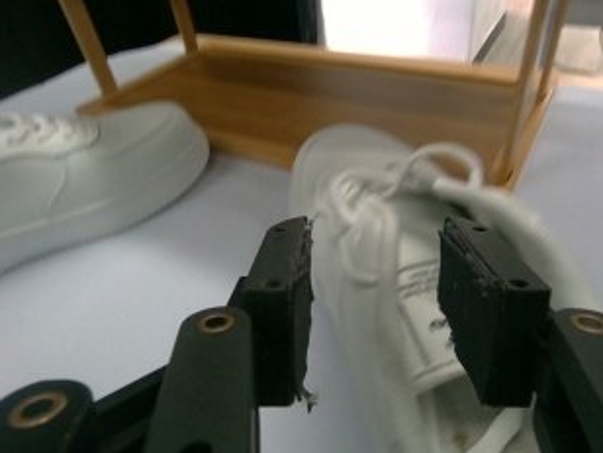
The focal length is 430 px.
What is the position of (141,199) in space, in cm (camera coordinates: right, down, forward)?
(-11.8, -2.1, 33.0)

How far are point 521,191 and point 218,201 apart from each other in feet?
0.756

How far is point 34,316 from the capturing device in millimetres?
283

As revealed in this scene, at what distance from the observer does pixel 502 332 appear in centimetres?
7.1

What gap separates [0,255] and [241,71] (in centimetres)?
33.2

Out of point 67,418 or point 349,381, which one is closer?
point 67,418

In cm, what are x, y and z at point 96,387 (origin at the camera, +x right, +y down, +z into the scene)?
(-10.9, 8.6, 23.7)

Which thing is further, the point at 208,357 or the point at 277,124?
the point at 277,124

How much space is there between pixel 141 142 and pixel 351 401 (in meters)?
0.236

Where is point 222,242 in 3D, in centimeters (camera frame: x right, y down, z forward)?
(-5.5, 1.1, 30.7)

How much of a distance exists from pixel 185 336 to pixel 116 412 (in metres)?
0.014

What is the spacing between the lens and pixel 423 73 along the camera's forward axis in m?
0.454

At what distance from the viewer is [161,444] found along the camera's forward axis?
4.9 centimetres

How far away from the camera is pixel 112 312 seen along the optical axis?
27.5 centimetres

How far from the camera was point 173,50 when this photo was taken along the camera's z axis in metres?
0.627

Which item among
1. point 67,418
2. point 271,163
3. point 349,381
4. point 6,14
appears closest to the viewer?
point 67,418

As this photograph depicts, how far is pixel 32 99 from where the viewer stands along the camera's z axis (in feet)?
1.837

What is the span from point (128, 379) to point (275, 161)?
20.1cm

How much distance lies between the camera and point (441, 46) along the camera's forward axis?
1850 millimetres

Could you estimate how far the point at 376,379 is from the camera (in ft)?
0.477

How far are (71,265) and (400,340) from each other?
0.256 m

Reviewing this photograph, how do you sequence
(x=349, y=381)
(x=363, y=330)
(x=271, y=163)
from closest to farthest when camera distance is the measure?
1. (x=363, y=330)
2. (x=349, y=381)
3. (x=271, y=163)

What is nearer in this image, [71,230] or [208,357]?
[208,357]
